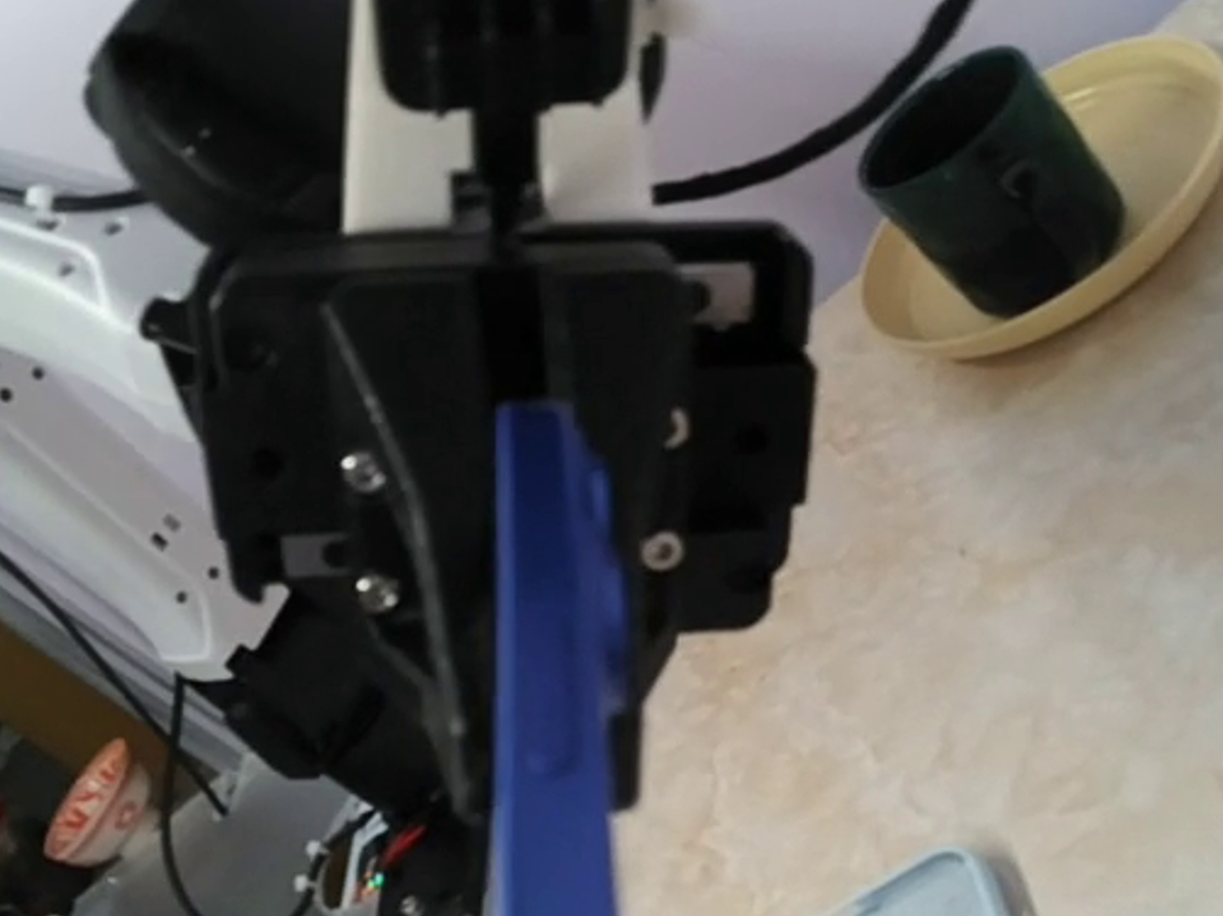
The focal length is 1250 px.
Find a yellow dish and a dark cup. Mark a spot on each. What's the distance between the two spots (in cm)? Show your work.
Yellow dish: pixel (1148, 98), depth ~ 53.3 cm
Dark cup: pixel (980, 167), depth ~ 46.0 cm
Offset in the image plane ~ 13.0 cm
Depth offset = 53.3 - 46.0 = 7.3 cm
Total distance = sqrt(offset in the image plane**2 + depth offset**2) = sqrt(13.0**2 + 7.3**2) = 14.9 cm
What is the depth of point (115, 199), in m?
0.344
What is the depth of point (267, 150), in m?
0.242
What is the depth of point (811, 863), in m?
0.419
